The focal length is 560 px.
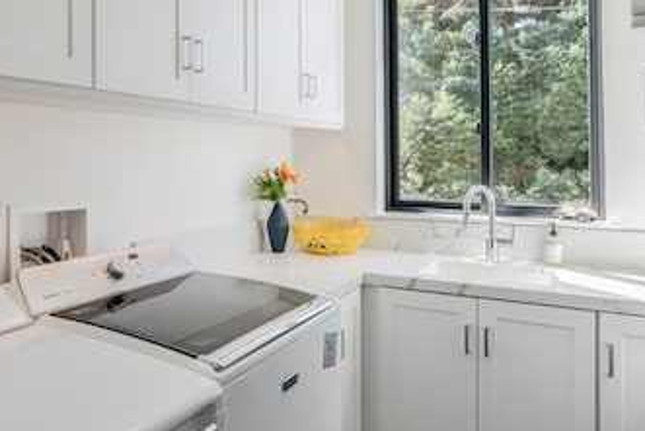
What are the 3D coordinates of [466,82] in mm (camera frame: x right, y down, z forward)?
(693, -660, 2779)

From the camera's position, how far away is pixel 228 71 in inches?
71.2

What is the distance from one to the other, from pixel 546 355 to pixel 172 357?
143 centimetres

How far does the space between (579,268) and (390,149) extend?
1.02 metres

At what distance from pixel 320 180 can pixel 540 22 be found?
4.21ft

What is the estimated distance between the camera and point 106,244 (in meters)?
1.78

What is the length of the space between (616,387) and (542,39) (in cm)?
151

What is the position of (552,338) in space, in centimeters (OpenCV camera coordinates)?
(77, 41, 205)

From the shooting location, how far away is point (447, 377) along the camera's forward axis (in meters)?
2.20

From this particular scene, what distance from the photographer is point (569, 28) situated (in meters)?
2.59

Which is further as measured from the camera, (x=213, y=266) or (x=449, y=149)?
(x=449, y=149)

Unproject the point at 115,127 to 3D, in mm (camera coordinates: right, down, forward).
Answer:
(-709, -301, 1815)

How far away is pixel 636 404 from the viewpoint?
78.0 inches

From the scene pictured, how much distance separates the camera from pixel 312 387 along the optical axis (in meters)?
1.52

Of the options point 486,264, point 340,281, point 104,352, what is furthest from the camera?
point 486,264

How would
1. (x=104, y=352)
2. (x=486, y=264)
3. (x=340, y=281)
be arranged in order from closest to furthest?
(x=104, y=352) → (x=340, y=281) → (x=486, y=264)

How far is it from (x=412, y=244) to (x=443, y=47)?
1.00m

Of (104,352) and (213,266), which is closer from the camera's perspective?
(104,352)

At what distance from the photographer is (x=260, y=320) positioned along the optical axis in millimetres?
1380

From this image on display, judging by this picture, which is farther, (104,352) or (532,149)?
(532,149)

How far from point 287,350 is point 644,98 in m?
1.91

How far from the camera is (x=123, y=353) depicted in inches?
43.9

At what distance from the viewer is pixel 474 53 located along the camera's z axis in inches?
108
